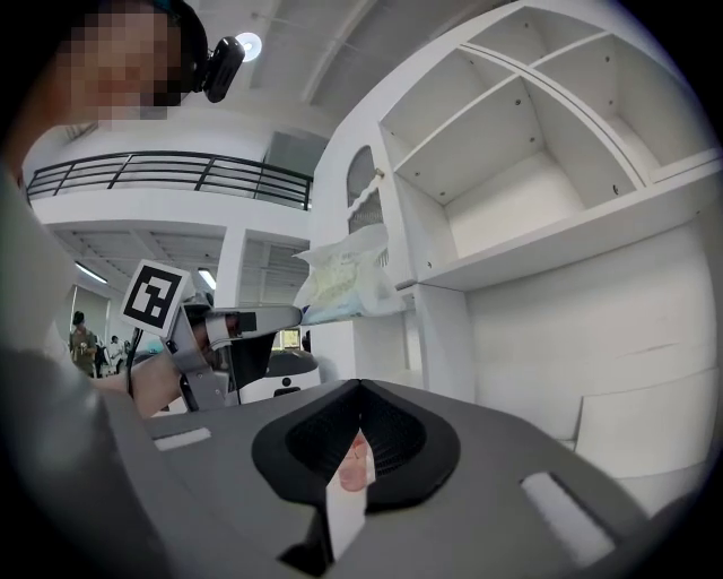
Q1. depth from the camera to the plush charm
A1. This photo doesn't show any plush charm.

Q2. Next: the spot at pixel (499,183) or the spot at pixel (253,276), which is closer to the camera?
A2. Comparing the spot at pixel (499,183) and the spot at pixel (253,276), the smaller distance from the camera belongs to the spot at pixel (499,183).

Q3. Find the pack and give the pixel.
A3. (345,282)

